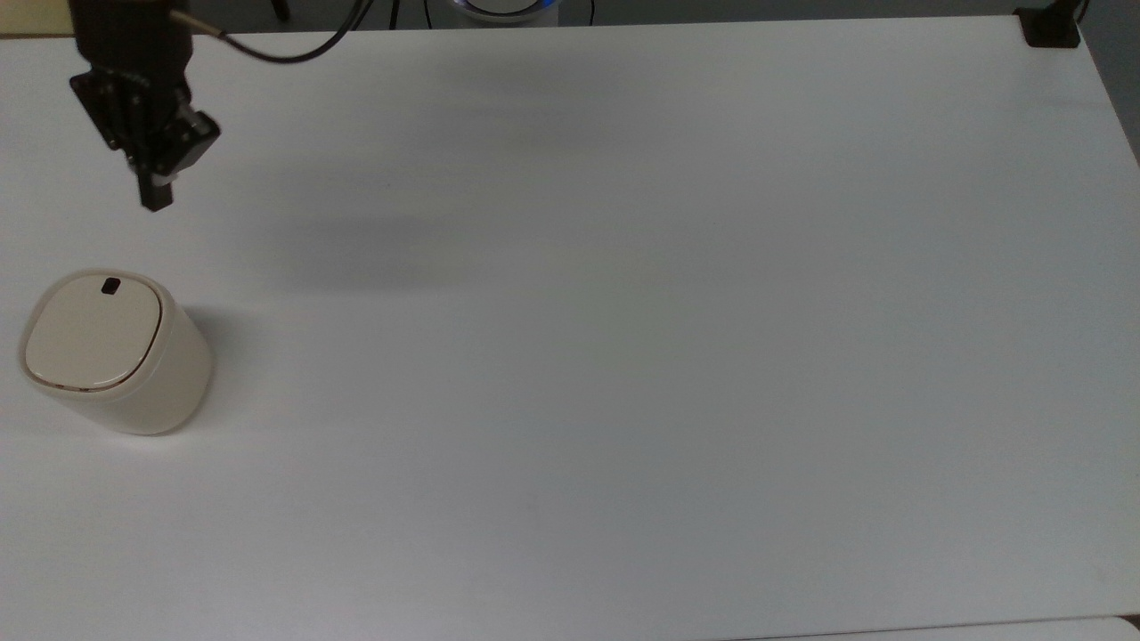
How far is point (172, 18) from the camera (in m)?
0.538
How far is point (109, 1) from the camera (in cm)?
51.7
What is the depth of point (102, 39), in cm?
52.3
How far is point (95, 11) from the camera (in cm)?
51.1
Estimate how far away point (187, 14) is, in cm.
55.2
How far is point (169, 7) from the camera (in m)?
0.535
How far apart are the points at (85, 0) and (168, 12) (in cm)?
4.8
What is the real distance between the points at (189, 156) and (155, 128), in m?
0.029
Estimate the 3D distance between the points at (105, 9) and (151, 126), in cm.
9.2
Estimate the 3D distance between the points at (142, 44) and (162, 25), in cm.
1.8
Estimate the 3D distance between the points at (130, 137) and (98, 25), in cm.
10.0
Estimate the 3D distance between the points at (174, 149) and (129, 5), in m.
0.101
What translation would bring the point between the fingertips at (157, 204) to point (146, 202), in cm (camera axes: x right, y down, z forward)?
-0.1, 0.1, -1.4
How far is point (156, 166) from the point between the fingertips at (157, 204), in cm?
4.7
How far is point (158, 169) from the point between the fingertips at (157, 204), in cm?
5.3
